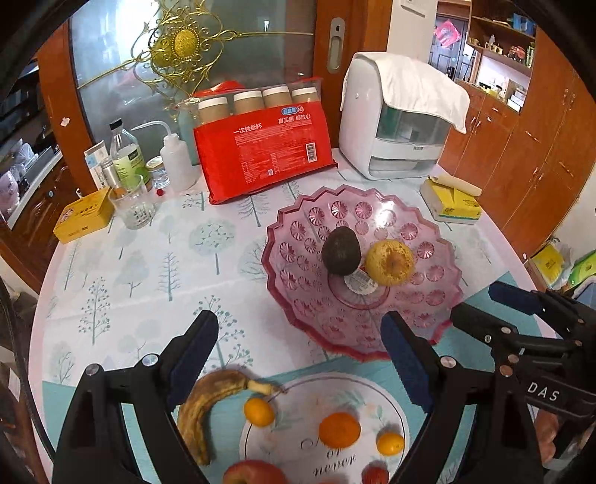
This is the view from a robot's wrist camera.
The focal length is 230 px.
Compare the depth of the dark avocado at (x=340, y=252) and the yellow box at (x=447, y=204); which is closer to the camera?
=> the dark avocado
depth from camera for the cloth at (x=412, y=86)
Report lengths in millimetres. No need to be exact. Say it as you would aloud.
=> three hundred eight millimetres
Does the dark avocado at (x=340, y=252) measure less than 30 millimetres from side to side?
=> no
